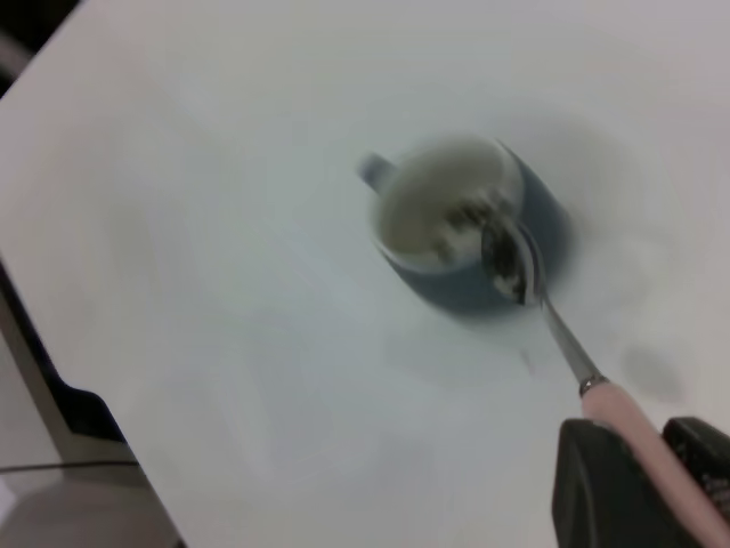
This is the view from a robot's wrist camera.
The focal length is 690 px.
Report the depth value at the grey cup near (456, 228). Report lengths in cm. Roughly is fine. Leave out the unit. 34
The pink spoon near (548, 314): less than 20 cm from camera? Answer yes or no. No.
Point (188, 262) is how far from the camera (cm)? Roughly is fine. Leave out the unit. 54
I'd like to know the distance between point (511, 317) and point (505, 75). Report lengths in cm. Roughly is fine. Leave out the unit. 17
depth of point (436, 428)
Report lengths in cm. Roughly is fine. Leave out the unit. 39
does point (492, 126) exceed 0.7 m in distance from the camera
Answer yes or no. No.
